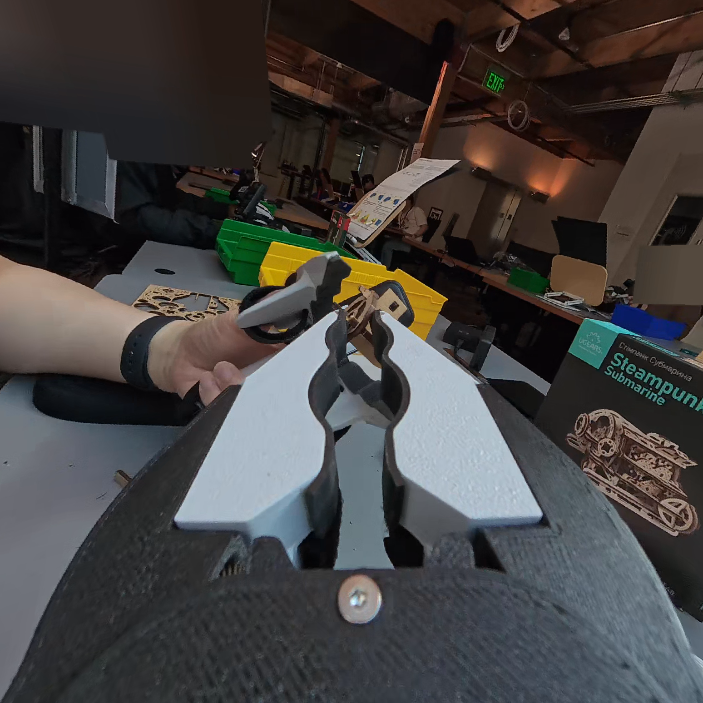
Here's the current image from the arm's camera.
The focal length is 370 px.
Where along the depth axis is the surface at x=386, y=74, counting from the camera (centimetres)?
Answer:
Around 451.9 cm.
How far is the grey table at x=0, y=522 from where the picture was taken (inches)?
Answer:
Around 8.6 in.
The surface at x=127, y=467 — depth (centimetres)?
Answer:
Around 27.6 cm.
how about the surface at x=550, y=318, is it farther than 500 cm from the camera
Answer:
No.
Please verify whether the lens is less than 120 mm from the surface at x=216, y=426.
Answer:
Yes.
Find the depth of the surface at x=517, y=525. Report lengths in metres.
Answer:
Around 0.063 m.
